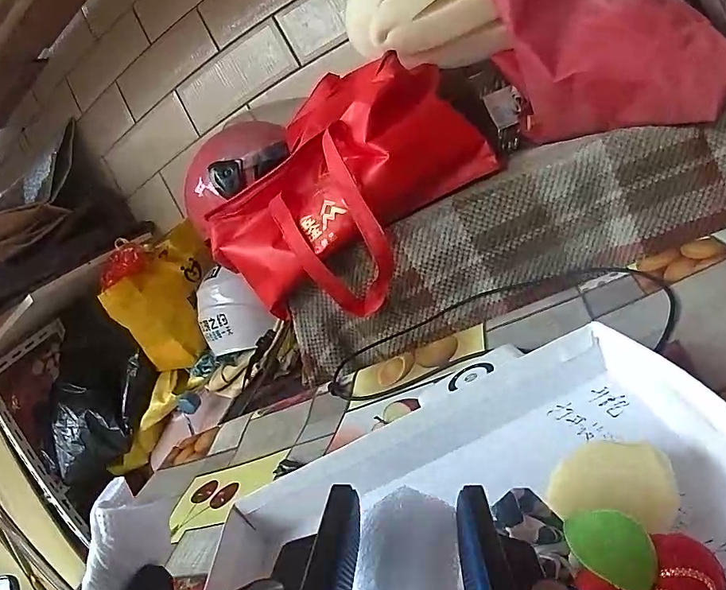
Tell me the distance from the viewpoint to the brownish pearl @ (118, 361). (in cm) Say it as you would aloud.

Not visible

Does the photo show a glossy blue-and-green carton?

No

Compare pixel (552, 129) with the yellow pom: which one is closer to the camera?

The yellow pom

How far into the scene is the tray @ (692, 405), counting from the camera, in cm? Say it as you would aloud.

Twenty centimetres

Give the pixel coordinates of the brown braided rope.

Brown braided rope not visible

the depth at pixel (669, 421), in cm? Say it as you would aloud.

Twenty-three centimetres

